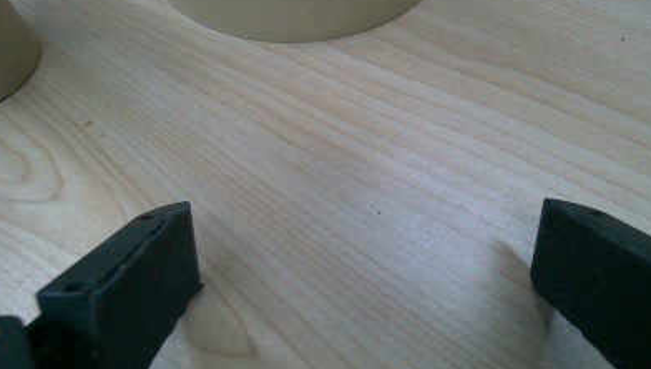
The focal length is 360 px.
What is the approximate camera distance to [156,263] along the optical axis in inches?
2.68

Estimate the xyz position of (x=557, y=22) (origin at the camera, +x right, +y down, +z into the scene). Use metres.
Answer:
(0.094, -0.066, 0.143)

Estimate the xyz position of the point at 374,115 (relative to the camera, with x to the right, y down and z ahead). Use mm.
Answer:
(17, -23, 123)

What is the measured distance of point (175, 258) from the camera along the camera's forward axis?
0.075 meters

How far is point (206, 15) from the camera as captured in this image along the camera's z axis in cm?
14.1

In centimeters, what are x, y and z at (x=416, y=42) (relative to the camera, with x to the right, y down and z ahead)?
(3.5, -5.5, 13.9)

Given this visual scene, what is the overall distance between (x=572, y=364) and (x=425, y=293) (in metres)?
0.038

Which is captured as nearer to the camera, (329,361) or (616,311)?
(616,311)

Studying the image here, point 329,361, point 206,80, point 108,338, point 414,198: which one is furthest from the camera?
point 206,80

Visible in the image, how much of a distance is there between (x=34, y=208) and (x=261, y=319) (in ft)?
0.254

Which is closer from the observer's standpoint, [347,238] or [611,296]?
[611,296]

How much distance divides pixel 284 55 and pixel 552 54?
102 mm

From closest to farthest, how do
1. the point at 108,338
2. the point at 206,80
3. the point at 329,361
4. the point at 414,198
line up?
the point at 108,338
the point at 329,361
the point at 414,198
the point at 206,80

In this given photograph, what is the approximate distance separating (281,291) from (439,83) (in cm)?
9.0

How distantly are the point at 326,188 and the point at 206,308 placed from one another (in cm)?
4.7

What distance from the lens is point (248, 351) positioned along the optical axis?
8.9 centimetres

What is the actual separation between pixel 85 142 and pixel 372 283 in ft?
0.337

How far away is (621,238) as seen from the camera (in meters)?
0.062

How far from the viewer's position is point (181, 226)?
78mm

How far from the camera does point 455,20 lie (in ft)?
0.475

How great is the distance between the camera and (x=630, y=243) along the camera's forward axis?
6.0 centimetres

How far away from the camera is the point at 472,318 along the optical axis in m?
0.092

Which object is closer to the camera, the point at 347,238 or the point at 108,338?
the point at 108,338
